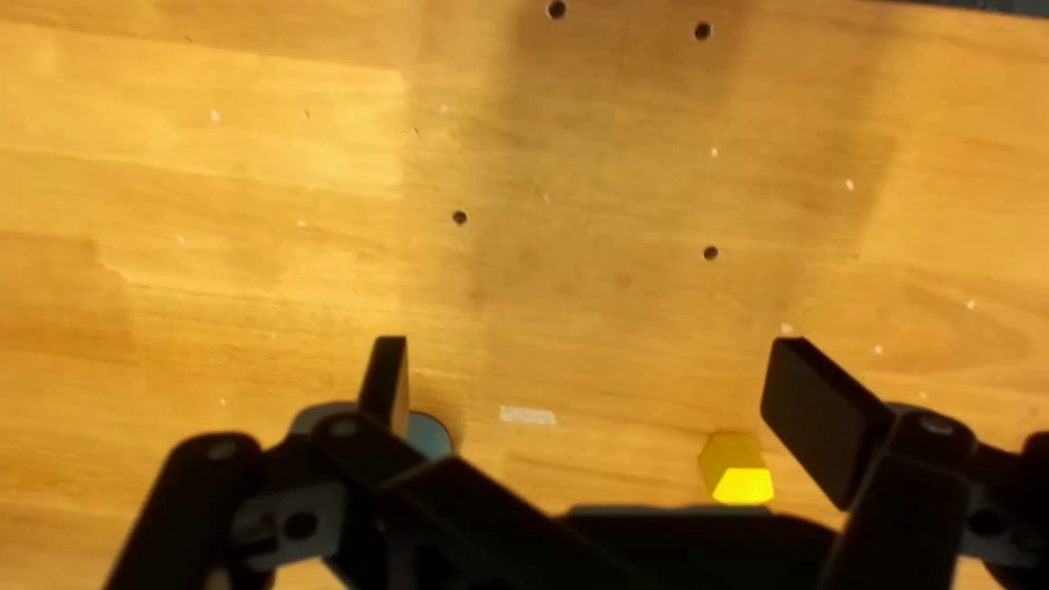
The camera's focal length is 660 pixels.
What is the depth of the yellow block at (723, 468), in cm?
45.0
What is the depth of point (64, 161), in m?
0.433
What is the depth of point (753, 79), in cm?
37.7
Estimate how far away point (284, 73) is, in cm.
39.8
